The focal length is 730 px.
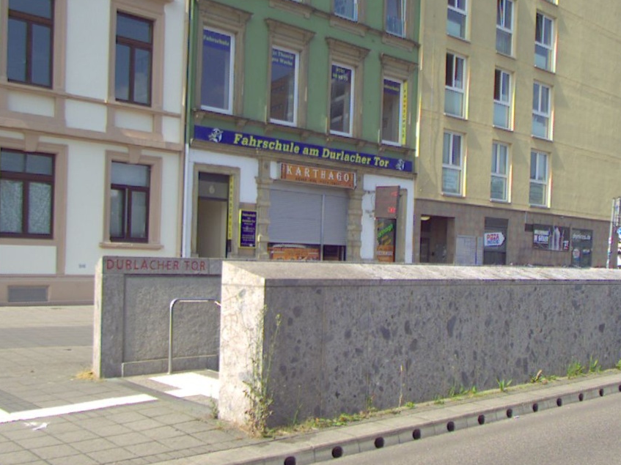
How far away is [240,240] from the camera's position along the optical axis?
64.9ft

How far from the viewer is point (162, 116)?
18.2m

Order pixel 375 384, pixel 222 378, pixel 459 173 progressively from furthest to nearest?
pixel 459 173 → pixel 375 384 → pixel 222 378

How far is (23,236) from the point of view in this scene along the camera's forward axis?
52.3ft

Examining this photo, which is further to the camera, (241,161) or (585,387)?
(241,161)

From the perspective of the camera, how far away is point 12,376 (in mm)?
7935

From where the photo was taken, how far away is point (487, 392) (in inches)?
312

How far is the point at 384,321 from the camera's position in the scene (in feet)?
23.0

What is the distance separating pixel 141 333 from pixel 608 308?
630cm

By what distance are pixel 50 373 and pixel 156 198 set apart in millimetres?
10517

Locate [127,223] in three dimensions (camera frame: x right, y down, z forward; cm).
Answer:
(-452, -21, 1787)

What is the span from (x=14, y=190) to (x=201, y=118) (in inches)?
205

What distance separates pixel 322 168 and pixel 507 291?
44.5 feet

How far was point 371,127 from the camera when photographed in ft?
76.7

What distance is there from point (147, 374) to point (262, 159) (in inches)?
501

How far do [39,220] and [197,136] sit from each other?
15.3ft

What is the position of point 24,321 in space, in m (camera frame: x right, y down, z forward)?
(-5.24, 1.58, 13.08)

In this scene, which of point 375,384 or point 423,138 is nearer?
point 375,384

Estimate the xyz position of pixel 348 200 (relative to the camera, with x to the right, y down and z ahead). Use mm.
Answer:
(1169, -953, 22745)

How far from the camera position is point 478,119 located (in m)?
27.0

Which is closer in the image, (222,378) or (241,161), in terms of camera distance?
(222,378)

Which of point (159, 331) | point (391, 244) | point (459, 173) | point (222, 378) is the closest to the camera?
point (222, 378)

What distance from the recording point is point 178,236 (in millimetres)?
18473
